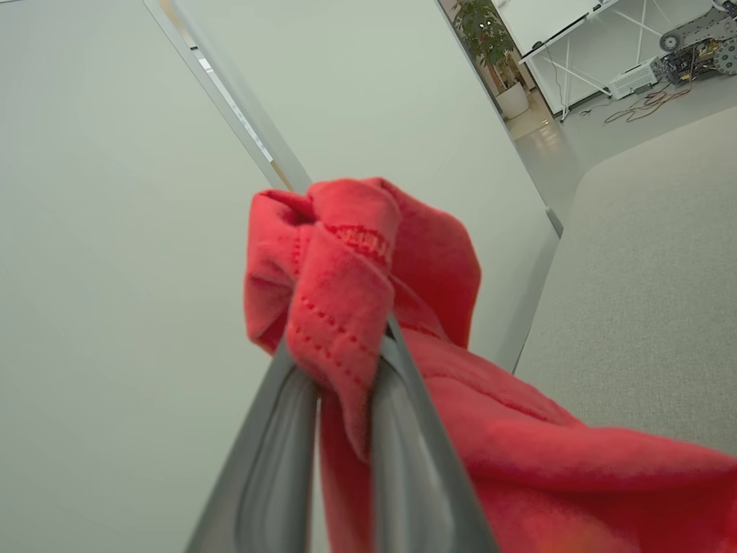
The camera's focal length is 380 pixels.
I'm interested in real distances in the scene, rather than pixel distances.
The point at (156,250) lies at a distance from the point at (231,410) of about 10.2 inches.
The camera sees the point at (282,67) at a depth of 29.4 inches.
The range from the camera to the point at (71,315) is 16.6 inches.
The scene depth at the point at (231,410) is 21.2 inches.
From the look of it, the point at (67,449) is 15.5 inches from the camera.
